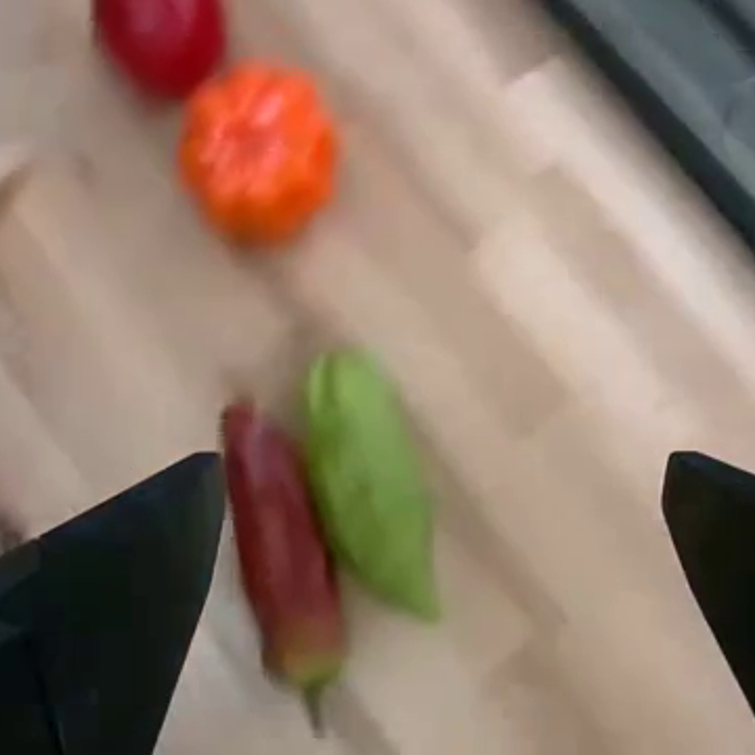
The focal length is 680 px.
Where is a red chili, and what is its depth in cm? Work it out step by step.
Pixel: (279, 550)
Endpoints: (241, 574), (327, 557)
Size in the image = √((327 − 241)² + (574 − 557)²) = 88 px
True size ≈ 3.8 cm
Depth = focal length × true size ÷ size in the image = 680 × 3.8 ÷ 88 = 29.4 cm
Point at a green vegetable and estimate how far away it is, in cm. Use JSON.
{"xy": [370, 493], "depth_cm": 28.7}
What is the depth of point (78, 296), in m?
0.34
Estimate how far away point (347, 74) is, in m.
0.39
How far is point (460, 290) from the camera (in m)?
0.36
